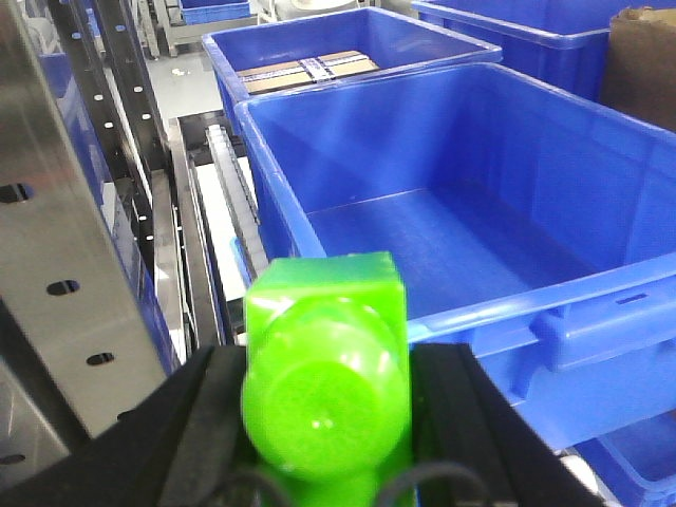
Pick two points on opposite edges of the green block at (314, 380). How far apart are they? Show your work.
Real size ≈ 2.9 cm
Opposite edges: (243, 383), (410, 377)
Size in pixels = √((410 - 243)² + (383 - 377)²) = 167 px
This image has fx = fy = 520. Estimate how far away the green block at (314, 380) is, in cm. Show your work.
Distance = focal length × real size / size in pixels = 520 × 2.9 / 167 = 9.0 cm
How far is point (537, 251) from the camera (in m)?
0.552
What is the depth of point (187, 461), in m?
0.079
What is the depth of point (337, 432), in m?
0.086
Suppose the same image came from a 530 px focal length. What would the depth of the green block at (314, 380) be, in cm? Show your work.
Distance = focal length × real size / size in pixels = 530 × 2.9 / 167 = 9.2 cm
